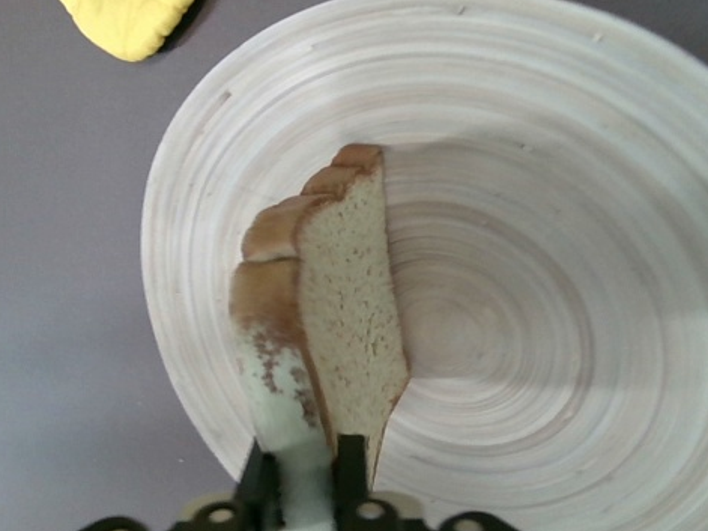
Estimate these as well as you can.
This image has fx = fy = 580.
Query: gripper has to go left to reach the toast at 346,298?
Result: No.
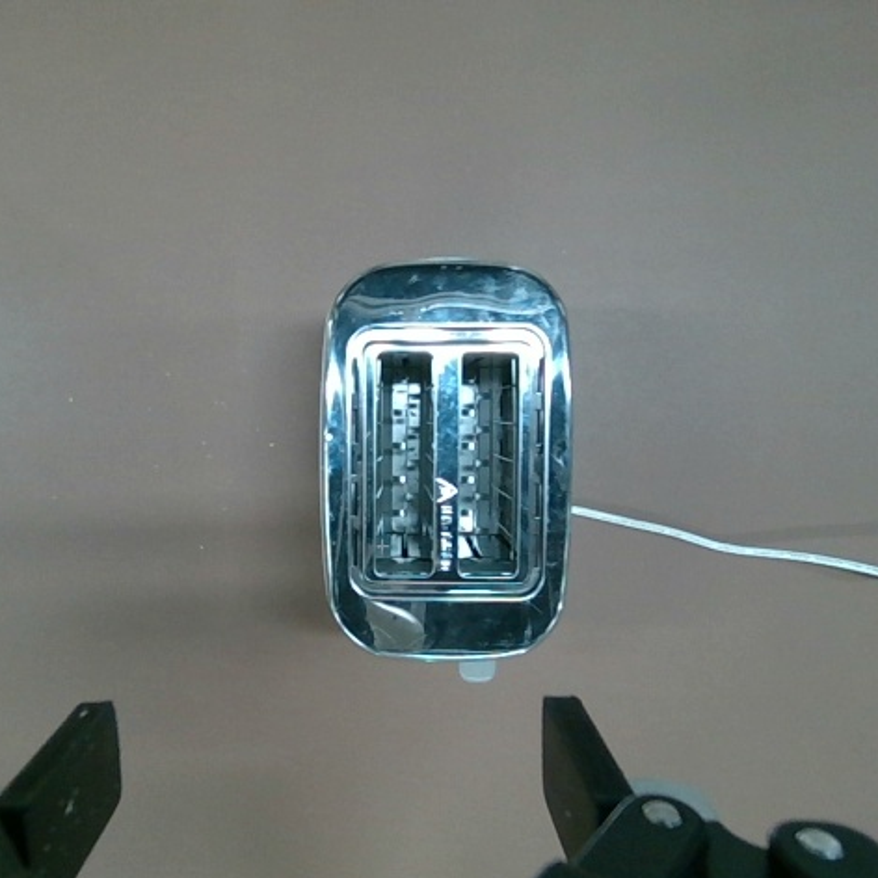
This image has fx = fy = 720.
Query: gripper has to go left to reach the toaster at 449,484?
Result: No.
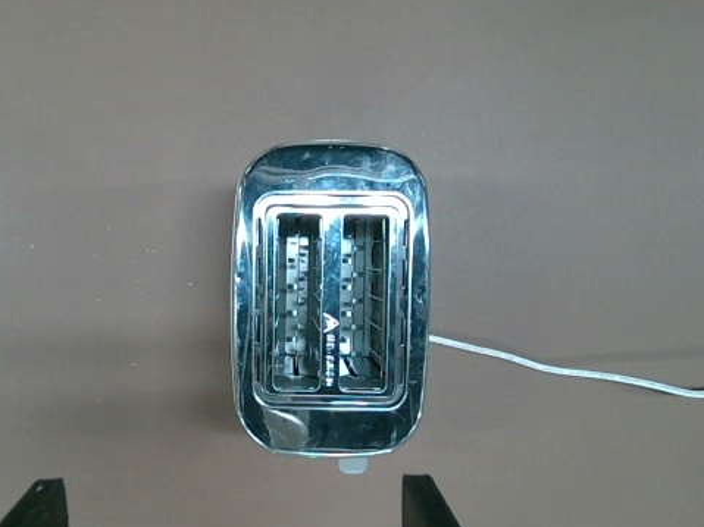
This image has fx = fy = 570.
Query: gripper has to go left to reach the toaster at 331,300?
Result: No.
